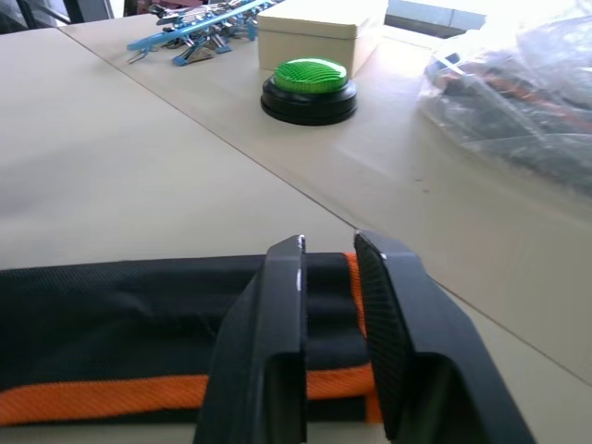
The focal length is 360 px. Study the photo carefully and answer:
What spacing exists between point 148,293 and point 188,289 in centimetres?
1.6

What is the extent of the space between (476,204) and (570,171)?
56 mm

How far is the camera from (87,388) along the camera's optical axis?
0.392ft

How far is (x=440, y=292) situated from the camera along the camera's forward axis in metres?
0.067

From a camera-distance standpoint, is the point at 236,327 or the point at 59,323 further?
the point at 59,323

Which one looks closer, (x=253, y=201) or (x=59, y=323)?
(x=59, y=323)

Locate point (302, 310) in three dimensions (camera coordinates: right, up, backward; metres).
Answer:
(0.001, -0.015, -0.062)

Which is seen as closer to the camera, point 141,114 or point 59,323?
point 59,323

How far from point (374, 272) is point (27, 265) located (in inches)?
7.25

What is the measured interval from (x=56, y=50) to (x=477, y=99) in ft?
1.724

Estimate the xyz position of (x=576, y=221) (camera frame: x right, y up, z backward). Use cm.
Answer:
(16.0, -0.1, -20.4)

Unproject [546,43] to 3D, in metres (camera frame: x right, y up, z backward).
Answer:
(0.164, 0.117, -0.236)

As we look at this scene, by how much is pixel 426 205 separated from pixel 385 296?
6.37 inches

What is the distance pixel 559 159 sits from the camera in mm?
213

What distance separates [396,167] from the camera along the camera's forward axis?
249 mm

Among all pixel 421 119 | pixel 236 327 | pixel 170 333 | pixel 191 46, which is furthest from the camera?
pixel 191 46

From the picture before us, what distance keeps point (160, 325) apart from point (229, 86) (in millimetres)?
293

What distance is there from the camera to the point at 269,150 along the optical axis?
269mm

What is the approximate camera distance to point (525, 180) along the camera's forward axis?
232 mm

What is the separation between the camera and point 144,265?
158 millimetres

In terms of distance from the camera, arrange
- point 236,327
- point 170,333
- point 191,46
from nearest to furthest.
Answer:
point 236,327
point 170,333
point 191,46

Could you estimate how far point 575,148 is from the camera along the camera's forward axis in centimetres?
20.7

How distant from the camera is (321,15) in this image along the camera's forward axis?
1.182 feet
